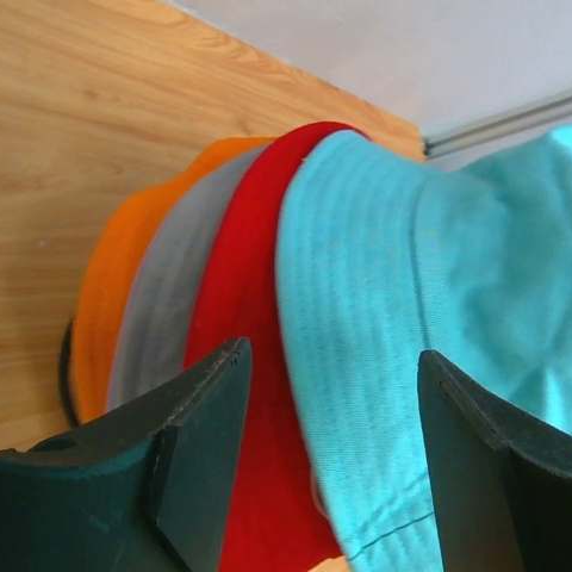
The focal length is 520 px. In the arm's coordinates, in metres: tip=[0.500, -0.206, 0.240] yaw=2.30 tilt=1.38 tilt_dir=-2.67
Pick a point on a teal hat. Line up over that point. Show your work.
Teal hat: at (514, 262)
Spot straight below the gripper: (6, 410)
Offset right in the image ≈ 0.062 m
Offset up in the image ≈ 0.042 m
Image right, in the arm's axes = (cos(yaw), sin(yaw)) = (cos(2.30), sin(2.30)) = (-0.666, 0.746)
Image up, in the arm's axes = (-sin(yaw), cos(yaw)) = (-0.746, -0.666)
Move = offset right × image right + offset up × image up = 0.062 × (-0.666, 0.746) + 0.042 × (-0.746, -0.666) = (-0.073, 0.018) m
Goal = tip + move = (0.500, -0.206) + (-0.073, 0.018) = (0.427, -0.188) m
Length of the move = √((-0.073)² + 0.018²) = 0.075 m
Lined up already (within 0.02 m)? 0.075 ≥ 0.02, so no
